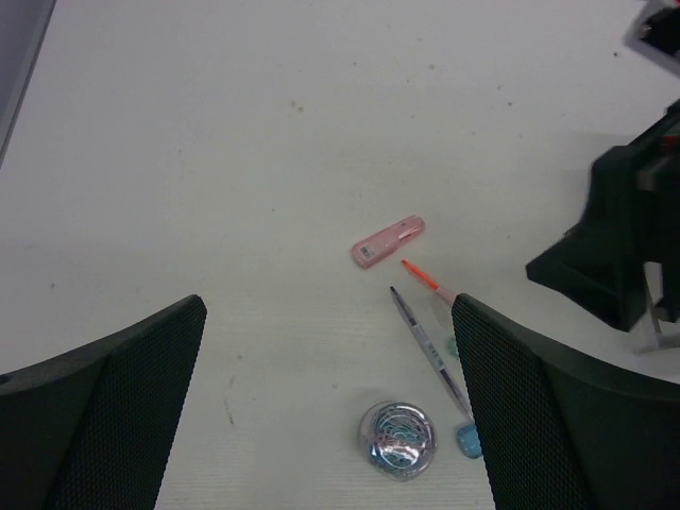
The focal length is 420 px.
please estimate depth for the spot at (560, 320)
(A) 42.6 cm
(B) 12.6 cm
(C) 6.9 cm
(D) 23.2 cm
A
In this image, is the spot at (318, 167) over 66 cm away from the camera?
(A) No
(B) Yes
A
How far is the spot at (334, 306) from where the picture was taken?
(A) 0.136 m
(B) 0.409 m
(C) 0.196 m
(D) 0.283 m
B
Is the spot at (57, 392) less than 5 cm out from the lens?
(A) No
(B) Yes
A
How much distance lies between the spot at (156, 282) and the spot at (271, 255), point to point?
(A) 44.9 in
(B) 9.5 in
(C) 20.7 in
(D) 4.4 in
D
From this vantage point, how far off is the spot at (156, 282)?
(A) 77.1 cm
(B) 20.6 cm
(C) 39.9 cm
C
